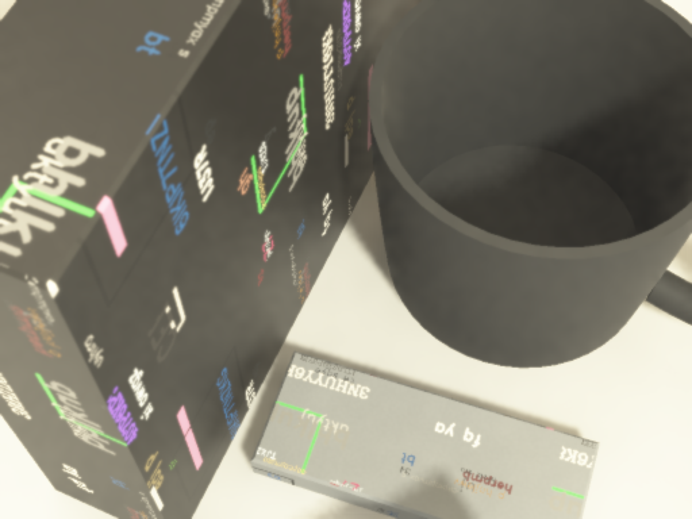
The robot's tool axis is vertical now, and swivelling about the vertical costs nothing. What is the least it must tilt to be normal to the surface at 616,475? Approx. 0°.
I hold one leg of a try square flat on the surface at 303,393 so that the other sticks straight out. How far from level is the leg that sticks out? Approx. 90°.
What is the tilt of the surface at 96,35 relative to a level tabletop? Approx. 0°.
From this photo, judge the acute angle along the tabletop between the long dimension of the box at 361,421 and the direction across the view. Approx. 18°.
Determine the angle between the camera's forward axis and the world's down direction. Approx. 30°.
